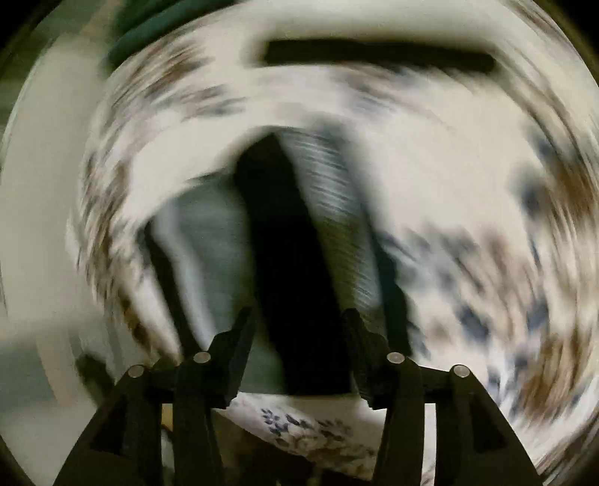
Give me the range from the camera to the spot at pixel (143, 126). 32.2 centimeters
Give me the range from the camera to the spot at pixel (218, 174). 24.4 centimeters
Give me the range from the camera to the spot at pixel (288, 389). 20.7 centimeters
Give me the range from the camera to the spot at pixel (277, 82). 20.3 centimeters
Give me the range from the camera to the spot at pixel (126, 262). 36.2 centimeters
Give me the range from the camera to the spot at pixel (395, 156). 15.7 centimeters
